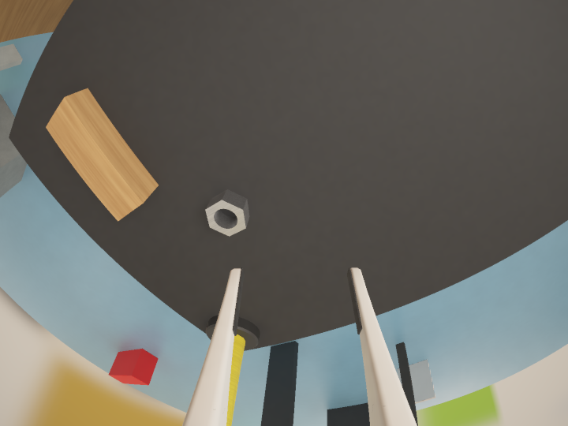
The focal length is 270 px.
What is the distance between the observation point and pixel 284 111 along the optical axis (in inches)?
8.56

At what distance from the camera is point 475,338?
5.445ft

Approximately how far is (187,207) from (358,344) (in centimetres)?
179.1

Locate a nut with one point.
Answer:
(225,220)

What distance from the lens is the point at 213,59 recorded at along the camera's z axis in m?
0.194

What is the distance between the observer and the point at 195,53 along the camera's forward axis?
7.51 inches

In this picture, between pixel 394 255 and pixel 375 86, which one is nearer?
pixel 375 86

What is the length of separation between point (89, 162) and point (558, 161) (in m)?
0.522

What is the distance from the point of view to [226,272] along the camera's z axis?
33.9cm

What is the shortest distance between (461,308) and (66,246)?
263.7 cm

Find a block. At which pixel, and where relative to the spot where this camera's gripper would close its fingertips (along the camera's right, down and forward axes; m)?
(100, 154), offset (-0.179, -0.081, 0.097)

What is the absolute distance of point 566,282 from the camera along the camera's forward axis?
126.7 cm

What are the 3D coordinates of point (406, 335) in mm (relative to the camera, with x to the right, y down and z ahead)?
(847, 847, 1608)

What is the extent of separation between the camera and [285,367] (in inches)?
61.31

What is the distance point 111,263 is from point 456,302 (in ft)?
7.030

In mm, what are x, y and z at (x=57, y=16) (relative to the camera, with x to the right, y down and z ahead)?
(-483, -417, 320)

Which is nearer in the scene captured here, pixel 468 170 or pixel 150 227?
pixel 468 170

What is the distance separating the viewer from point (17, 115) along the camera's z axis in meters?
0.220

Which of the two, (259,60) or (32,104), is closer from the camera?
(259,60)
